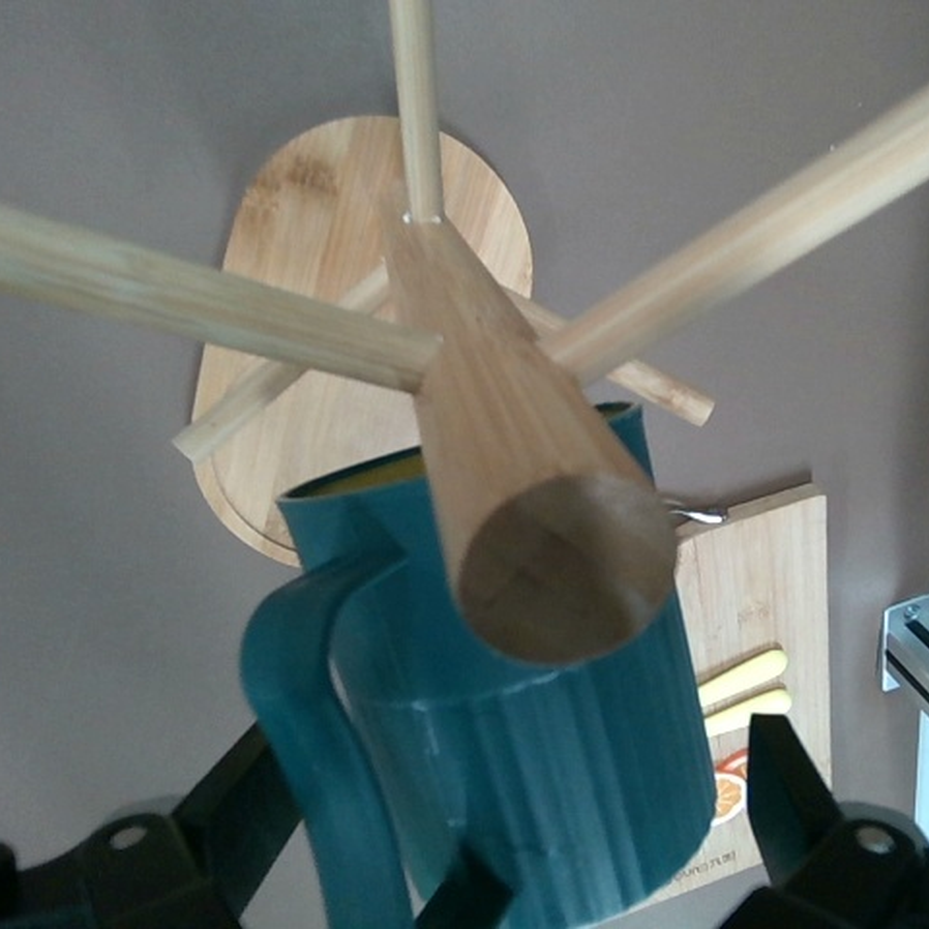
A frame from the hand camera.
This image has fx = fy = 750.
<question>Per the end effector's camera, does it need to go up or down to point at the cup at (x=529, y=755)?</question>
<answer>Up</answer>
